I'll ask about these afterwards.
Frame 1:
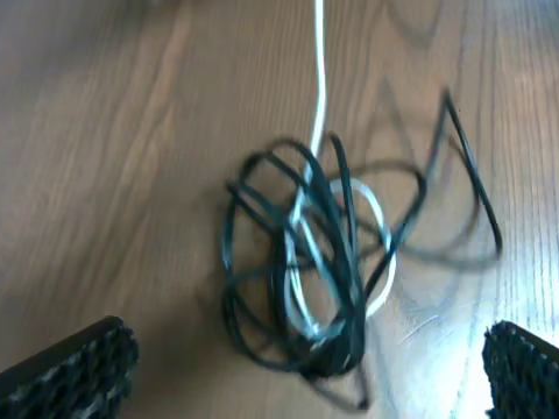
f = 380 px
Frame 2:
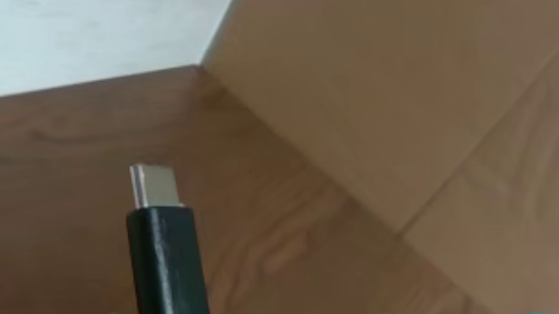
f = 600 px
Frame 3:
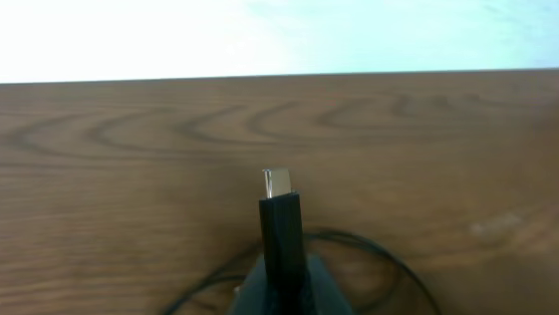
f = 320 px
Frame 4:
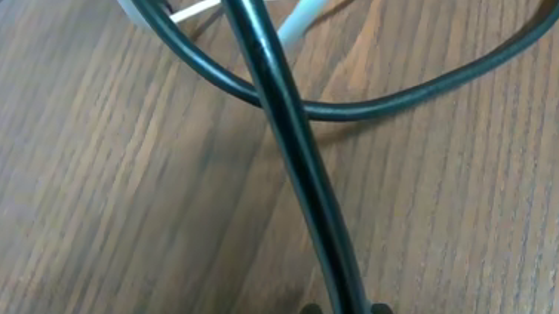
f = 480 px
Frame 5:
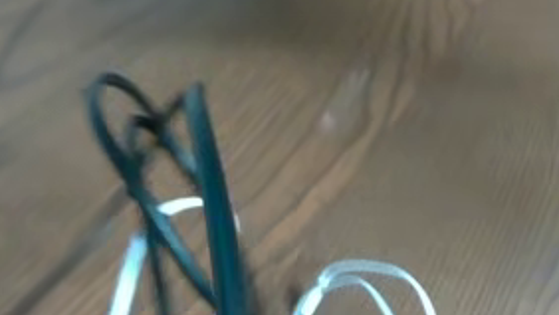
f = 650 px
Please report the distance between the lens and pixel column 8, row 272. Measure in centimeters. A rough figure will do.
Depth: 37 centimetres.
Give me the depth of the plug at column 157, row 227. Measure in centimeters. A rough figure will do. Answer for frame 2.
8 centimetres or so.
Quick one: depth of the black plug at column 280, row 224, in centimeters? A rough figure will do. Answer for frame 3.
Roughly 8 centimetres.
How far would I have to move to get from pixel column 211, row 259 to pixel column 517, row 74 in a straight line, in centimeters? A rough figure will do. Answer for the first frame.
Best guess: 30 centimetres.
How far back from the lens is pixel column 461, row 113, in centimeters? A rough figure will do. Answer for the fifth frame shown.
Roughly 57 centimetres from the viewpoint.
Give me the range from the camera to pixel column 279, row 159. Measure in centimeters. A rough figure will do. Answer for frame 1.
Pixel column 279, row 159 sits about 31 centimetres away.
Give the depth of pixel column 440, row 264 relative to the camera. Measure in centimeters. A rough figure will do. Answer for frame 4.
Looks like 13 centimetres.
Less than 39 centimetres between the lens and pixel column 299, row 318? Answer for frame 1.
Yes
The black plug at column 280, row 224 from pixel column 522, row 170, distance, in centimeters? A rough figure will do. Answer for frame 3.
I get 55 centimetres.
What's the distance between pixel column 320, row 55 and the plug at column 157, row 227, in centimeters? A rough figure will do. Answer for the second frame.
They're about 81 centimetres apart.
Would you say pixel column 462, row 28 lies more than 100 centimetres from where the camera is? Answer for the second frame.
No
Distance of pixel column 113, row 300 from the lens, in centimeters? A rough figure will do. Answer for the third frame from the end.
31 centimetres or so.
